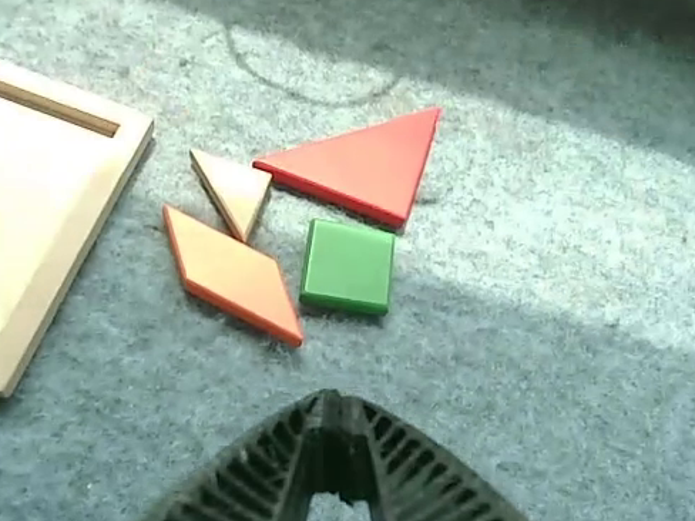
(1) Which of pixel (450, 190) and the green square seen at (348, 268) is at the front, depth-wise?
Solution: Comparing pixel (450, 190) with the green square seen at (348, 268), the nearer to the camera is the green square seen at (348, 268).
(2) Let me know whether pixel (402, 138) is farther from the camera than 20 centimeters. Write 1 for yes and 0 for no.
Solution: 1
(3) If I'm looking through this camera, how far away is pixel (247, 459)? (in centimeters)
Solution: The camera sees pixel (247, 459) at a depth of 10.1 centimeters.
